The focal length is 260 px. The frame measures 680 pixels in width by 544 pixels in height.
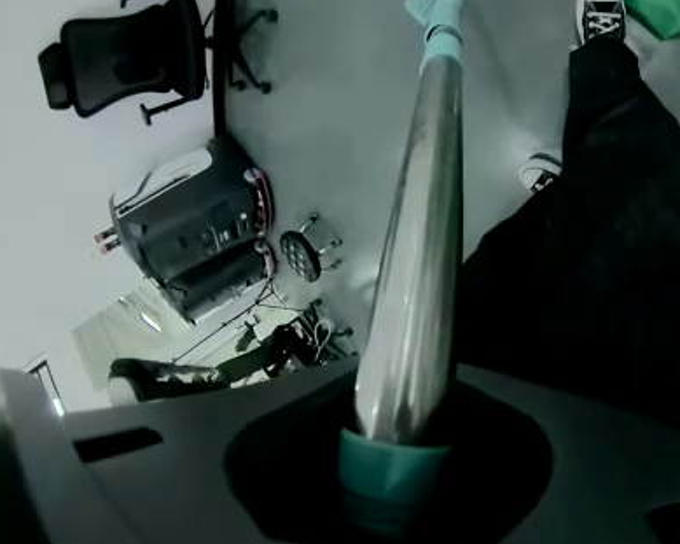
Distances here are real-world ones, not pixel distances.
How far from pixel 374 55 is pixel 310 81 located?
0.42 m

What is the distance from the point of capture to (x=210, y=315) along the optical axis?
2.73 m

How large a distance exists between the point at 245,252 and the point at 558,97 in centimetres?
260.5

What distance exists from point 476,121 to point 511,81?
163 mm

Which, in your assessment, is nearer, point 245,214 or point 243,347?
point 245,214

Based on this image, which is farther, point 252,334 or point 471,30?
point 252,334

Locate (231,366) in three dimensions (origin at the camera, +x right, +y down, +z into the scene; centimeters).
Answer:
(-86.3, 75.2, 209.3)

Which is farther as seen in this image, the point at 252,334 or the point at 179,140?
the point at 252,334

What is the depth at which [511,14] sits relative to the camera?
1.251ft

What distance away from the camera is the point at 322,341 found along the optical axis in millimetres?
2613

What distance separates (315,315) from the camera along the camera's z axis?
2.61 meters

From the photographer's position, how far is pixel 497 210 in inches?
29.90

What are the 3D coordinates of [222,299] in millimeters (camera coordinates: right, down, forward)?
(-1183, 300, 2695)

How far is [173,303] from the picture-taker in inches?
88.89

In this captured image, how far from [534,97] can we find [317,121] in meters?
0.99

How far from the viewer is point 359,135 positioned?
1.03 metres

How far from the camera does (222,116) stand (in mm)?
1940

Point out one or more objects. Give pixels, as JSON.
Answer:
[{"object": "shiny metal handle", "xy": [423, 230]}]
